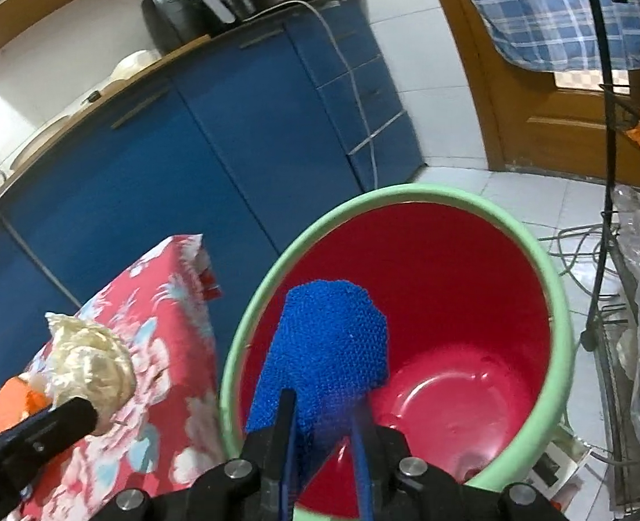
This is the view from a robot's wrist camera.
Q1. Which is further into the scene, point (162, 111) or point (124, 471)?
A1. point (162, 111)

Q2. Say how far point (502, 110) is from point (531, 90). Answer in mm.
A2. 138 mm

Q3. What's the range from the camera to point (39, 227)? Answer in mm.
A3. 553 mm

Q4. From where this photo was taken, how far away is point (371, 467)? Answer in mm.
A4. 71 mm

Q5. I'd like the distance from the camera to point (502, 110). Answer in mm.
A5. 1028 mm

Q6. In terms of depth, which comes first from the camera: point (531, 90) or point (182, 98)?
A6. point (182, 98)

